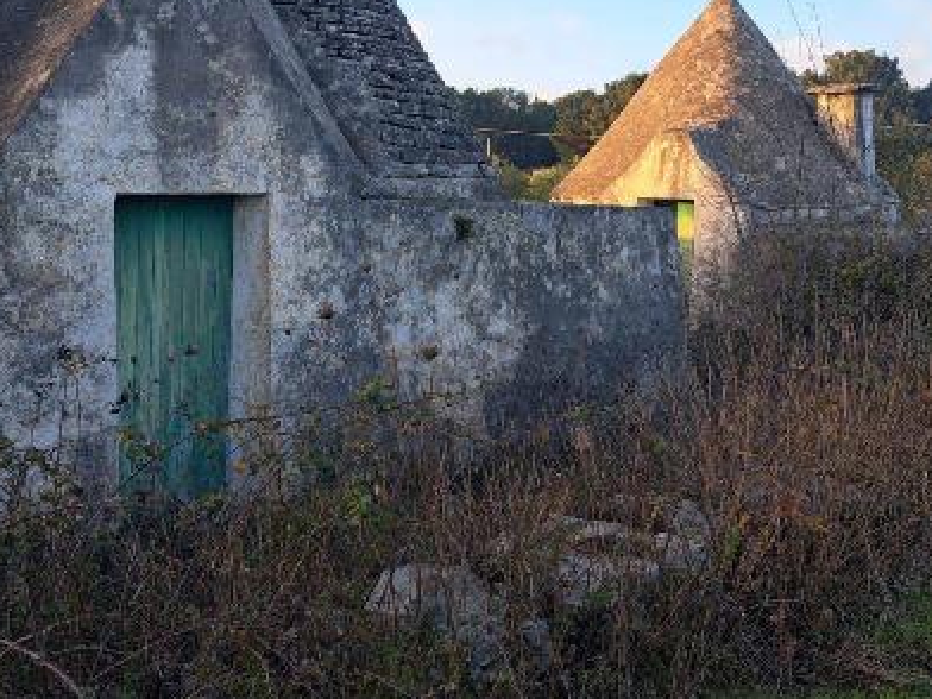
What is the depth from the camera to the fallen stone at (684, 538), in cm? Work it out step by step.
Opposite edges: (684, 499), (684, 569)
Real size parallel to the image plane ≈ 28.8 cm
Size in the image = 569 − 499 = 70 px
Focal length ≈ 1210 px
Distance = focal length × real size / size in the image = 1210 × 28.8 / 70 = 497.8 cm
